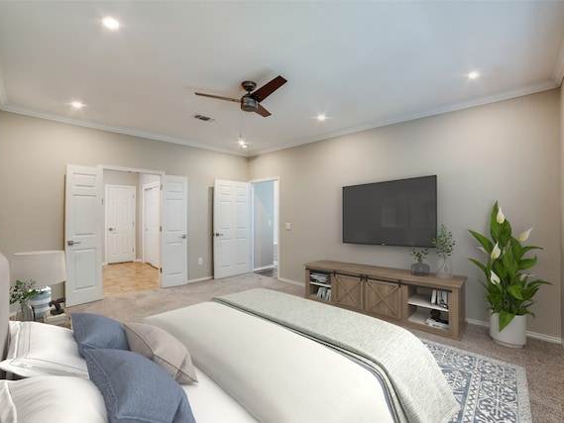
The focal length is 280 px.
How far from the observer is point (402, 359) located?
143 centimetres

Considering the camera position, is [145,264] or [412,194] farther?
[145,264]

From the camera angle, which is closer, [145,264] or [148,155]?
[148,155]

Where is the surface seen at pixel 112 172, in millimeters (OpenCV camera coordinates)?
(-4436, -1018, 7580)

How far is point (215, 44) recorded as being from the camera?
2316 millimetres

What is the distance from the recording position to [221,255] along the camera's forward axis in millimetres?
5682

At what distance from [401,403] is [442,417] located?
436 millimetres

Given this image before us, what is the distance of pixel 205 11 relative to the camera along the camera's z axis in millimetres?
1963

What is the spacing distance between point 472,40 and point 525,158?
4.97ft

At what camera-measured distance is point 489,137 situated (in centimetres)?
310

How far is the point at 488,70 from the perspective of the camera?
258 cm

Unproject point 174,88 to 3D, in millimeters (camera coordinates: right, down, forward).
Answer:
(-1159, -1340, 3113)

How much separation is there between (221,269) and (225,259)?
226 mm

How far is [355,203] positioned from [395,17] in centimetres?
256

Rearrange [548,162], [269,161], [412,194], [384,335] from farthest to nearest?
[269,161] > [412,194] > [548,162] > [384,335]

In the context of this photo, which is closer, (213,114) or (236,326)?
(236,326)

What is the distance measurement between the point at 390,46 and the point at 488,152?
1812 mm

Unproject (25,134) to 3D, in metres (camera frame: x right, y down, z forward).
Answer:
(-3.37, -1.02, 3.85)

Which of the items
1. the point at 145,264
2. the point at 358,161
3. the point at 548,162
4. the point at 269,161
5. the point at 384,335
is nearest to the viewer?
the point at 384,335

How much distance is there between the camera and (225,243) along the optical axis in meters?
5.75

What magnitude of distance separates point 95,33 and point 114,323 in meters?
2.15

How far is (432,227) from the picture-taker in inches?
132

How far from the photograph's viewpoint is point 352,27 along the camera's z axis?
2069mm
